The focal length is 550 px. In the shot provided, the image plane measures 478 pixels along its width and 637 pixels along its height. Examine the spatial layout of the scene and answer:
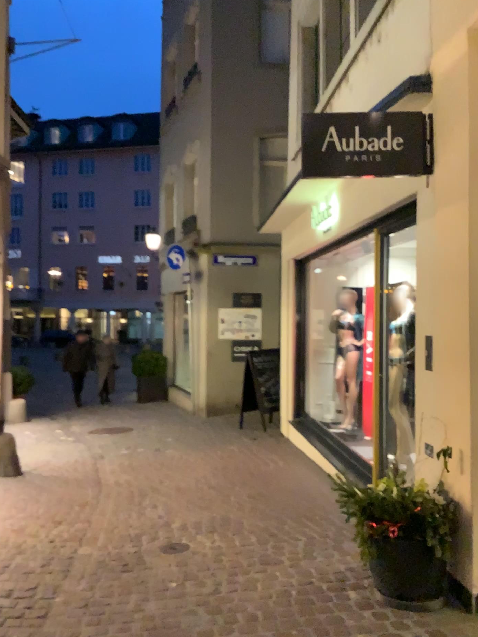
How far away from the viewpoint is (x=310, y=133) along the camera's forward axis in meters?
3.24

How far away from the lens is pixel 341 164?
10.4 ft

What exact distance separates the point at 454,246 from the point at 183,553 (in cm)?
248

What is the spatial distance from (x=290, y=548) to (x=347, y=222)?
9.05 ft

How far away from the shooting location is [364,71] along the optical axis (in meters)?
4.25

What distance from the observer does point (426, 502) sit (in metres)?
2.74

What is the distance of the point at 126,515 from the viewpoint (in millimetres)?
4287

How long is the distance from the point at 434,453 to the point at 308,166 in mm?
1763

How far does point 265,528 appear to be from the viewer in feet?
12.9

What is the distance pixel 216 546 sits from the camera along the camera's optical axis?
362 cm

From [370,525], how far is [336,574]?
1.66 feet

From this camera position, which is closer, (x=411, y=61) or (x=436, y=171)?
(x=436, y=171)

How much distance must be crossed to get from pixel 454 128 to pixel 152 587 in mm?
2930

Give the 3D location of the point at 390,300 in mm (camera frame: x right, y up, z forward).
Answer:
(1252, 153, 4510)

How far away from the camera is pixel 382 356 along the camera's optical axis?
450 cm

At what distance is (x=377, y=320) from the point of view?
181 inches

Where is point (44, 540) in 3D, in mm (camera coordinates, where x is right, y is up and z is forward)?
(-1327, -1518, 3756)

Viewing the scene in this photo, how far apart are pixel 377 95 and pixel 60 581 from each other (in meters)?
3.83

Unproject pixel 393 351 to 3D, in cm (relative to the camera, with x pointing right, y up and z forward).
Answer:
(124, -26, 441)
